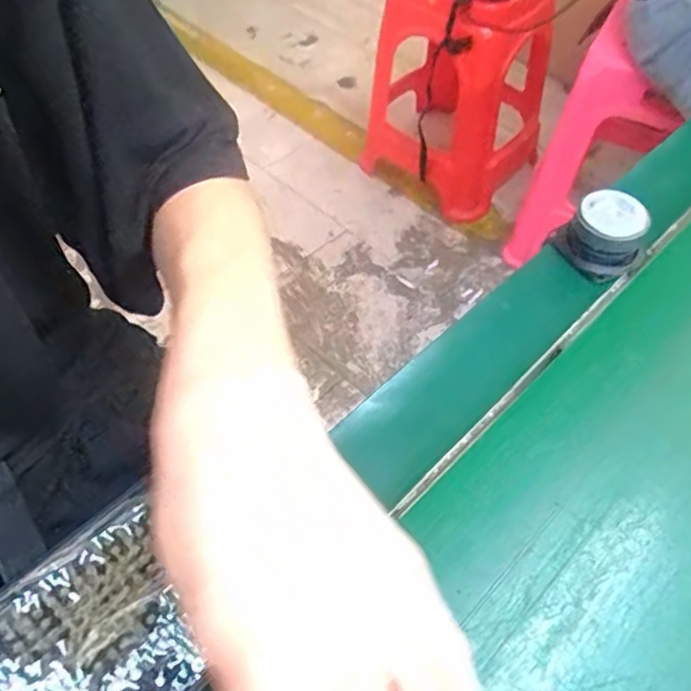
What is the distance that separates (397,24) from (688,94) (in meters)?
0.598

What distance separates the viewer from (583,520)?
28.0 centimetres

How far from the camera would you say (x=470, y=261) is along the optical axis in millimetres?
1346

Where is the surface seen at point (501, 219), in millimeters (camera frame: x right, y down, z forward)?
(375, -299, 1448)

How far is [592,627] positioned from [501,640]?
4.1cm

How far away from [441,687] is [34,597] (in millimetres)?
173

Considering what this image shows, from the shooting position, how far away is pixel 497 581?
0.867 feet

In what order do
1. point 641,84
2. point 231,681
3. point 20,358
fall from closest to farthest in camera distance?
1. point 231,681
2. point 20,358
3. point 641,84

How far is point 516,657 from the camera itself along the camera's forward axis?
24.8 cm

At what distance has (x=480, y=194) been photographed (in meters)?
1.408

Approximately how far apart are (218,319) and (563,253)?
225 millimetres

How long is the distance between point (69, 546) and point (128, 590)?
33 mm

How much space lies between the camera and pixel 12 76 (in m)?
0.257

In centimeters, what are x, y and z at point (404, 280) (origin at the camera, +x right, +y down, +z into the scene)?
(13.0, -14.0, 131.5)

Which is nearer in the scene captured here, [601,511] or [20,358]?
[601,511]

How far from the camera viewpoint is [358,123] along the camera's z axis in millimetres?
1630

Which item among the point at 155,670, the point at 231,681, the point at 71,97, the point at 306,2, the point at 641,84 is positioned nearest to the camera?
the point at 231,681

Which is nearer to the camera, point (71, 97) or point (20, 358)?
point (71, 97)

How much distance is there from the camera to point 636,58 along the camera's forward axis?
38.30 inches

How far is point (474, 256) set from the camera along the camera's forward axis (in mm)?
1361

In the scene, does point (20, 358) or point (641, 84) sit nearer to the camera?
point (20, 358)

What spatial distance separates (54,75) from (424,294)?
1.063 metres

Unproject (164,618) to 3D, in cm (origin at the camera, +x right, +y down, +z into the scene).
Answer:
(-7.3, 11.2, 25.3)
